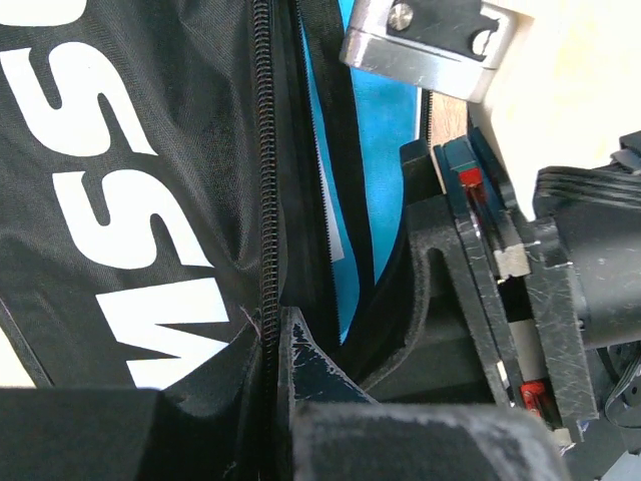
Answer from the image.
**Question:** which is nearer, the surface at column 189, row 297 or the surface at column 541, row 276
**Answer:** the surface at column 541, row 276

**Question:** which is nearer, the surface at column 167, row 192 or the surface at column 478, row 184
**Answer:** the surface at column 478, row 184

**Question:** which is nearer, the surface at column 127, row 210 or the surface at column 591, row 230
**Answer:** the surface at column 591, row 230

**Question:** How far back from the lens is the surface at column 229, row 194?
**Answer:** 20.6 centimetres

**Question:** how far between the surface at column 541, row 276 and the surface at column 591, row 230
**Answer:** 3.0 centimetres

